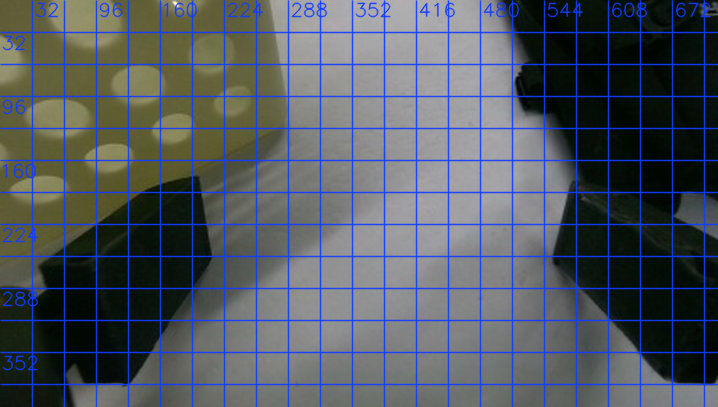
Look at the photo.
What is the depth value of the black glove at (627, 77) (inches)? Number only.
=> 3.9
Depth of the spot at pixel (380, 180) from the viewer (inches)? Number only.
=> 4.2
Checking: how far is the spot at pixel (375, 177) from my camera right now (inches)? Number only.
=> 4.2
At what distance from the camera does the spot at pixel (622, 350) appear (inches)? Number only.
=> 3.5
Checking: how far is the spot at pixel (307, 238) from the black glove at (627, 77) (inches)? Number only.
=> 3.8
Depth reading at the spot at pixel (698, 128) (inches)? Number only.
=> 3.3
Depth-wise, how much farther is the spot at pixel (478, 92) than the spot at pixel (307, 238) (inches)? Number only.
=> 0.9
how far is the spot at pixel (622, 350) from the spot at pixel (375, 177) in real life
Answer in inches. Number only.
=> 3.0
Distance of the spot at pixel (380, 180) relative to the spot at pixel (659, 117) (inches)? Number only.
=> 2.9
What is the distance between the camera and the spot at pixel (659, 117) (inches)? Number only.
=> 3.6
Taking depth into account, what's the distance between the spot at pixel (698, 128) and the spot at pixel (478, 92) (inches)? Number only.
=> 2.2
